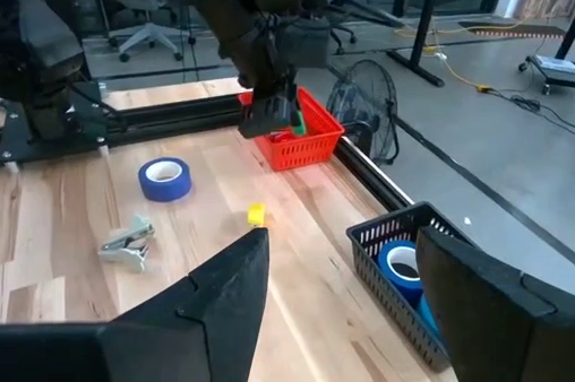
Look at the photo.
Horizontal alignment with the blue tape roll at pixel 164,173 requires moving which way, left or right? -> Left
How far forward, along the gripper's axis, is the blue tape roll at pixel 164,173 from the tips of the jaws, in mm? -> 346 mm
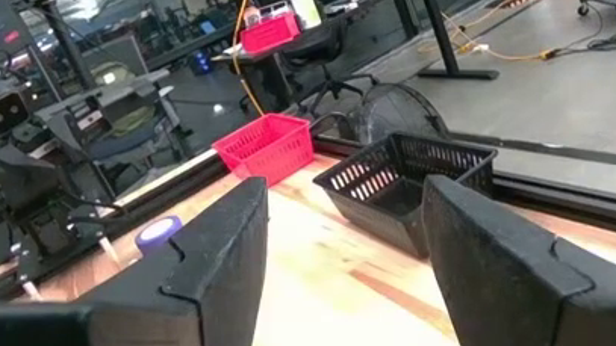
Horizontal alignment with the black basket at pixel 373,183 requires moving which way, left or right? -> Right
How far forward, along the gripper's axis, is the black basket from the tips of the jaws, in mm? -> 371 mm
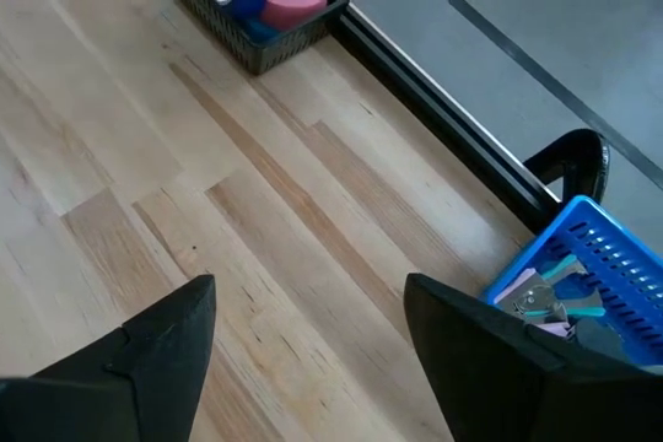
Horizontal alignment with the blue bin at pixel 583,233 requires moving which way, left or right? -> Right
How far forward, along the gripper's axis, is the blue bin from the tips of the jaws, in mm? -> 156 mm
